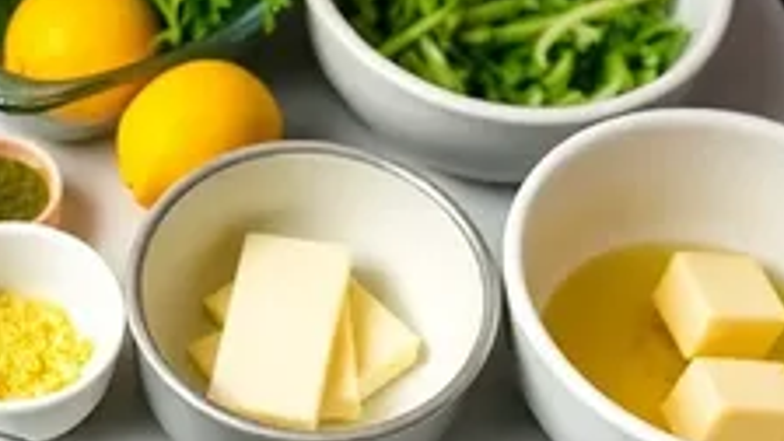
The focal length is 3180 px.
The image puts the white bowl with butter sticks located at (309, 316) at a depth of 111 cm.
